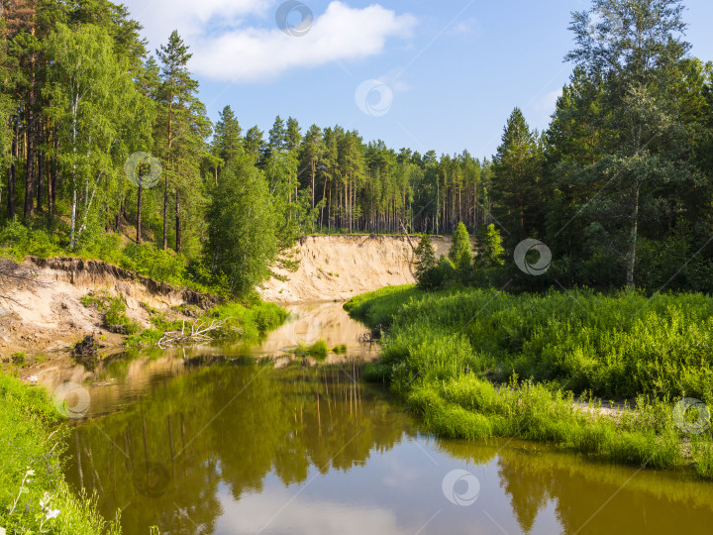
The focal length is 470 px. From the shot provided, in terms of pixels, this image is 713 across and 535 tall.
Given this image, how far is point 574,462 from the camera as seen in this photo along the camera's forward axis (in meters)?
9.95

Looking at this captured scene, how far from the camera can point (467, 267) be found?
133 ft

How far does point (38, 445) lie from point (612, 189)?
2565 cm

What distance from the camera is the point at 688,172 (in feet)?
67.6

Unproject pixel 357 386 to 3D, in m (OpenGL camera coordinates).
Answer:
(0.06, -4.41, -17.41)

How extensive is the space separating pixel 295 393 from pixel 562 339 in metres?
9.26

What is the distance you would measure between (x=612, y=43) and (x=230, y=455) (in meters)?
24.4

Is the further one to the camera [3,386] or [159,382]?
[159,382]

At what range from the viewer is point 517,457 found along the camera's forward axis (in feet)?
34.2

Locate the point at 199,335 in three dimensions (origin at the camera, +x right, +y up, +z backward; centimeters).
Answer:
(-1006, -435, -3025)

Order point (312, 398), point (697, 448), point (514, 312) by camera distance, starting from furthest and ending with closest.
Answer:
1. point (514, 312)
2. point (312, 398)
3. point (697, 448)

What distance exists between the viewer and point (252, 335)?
32.4 meters

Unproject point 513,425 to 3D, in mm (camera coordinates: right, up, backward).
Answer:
(3925, -3951, -11764)

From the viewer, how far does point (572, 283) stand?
2760cm

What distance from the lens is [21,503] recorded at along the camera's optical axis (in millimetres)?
6366

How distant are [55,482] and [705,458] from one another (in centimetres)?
1194

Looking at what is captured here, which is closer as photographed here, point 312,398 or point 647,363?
point 647,363

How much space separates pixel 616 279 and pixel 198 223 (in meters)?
36.3

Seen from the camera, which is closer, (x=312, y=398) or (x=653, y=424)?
(x=653, y=424)

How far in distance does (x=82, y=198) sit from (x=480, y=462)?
29924 mm

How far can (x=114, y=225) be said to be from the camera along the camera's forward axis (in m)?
44.3

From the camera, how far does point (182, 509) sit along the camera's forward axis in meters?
8.61

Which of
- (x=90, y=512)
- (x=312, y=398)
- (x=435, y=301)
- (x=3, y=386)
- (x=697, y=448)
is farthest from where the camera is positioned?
(x=435, y=301)
